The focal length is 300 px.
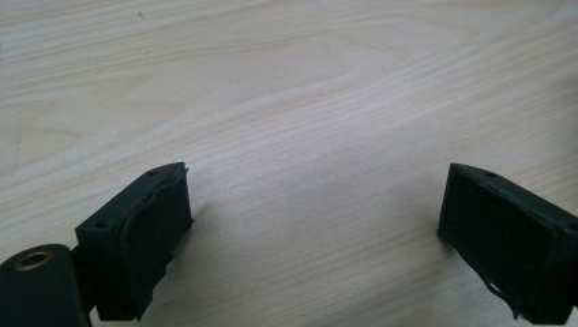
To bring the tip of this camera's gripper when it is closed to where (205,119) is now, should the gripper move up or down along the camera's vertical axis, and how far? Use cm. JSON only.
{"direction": "up", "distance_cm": 2.6}

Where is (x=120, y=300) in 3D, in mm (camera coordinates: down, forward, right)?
(30, 64, -37)

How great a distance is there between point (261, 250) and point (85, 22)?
14.8 cm

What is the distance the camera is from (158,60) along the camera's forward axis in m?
0.137

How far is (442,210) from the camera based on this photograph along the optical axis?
0.308 ft

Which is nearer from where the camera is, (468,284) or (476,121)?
(468,284)

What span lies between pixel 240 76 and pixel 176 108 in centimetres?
3.1

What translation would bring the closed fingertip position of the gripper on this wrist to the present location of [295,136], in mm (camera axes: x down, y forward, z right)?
(-18, 4, -7)

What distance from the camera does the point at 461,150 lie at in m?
0.113

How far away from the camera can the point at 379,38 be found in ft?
0.466

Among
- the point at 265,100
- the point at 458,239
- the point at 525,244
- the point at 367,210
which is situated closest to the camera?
the point at 525,244

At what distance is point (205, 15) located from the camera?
0.496ft

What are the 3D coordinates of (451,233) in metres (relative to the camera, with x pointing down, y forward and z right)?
(0.021, 0.090, 0.050)

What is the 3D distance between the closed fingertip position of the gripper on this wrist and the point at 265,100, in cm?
4.2

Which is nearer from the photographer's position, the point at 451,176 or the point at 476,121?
the point at 451,176

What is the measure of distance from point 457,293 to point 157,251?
89 mm

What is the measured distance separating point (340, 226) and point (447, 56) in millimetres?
97

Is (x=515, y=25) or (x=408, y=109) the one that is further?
(x=515, y=25)

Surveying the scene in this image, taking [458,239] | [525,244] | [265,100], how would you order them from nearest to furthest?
[525,244]
[458,239]
[265,100]

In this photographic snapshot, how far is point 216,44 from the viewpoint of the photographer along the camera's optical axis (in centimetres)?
14.2

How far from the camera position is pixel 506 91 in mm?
126

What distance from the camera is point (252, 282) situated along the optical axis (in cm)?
9.4

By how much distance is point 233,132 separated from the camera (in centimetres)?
11.9

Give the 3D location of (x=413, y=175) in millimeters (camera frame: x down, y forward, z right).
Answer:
(4, 109, 46)

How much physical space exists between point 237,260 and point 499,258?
0.237 ft

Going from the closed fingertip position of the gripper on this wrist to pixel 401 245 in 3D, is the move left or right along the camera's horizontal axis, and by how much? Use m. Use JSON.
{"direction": "right", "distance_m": 0.028}
